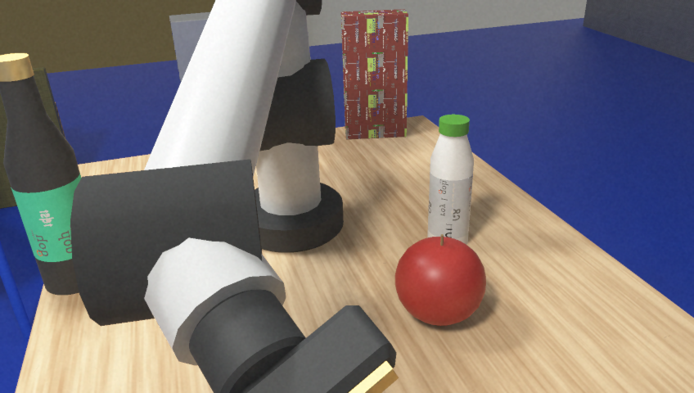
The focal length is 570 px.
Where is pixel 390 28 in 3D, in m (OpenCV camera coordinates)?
(0.064, -0.247, 0.842)

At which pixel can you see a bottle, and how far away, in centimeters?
(451, 180), 58.5 centimeters

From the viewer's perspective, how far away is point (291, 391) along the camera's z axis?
0.280 m

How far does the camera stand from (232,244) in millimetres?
320

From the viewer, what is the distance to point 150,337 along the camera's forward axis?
0.514 m

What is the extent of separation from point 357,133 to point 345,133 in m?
0.020

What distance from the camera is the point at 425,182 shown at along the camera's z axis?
77.5 cm

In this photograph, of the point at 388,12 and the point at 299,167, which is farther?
the point at 388,12

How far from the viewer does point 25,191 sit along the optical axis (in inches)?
20.54

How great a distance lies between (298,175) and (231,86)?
0.213m

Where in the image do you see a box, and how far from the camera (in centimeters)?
(375, 73), 87.2 centimeters

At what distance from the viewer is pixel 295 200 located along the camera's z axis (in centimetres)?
62.7

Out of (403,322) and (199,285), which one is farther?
(403,322)

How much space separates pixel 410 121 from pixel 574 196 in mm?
1582

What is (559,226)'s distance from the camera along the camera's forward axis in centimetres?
66.2

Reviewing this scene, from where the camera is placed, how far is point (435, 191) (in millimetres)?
600

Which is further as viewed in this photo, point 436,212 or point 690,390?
point 436,212

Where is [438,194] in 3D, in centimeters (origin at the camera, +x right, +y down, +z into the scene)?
(9.5, -0.2, 59.9)

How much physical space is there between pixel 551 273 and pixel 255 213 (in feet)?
1.213
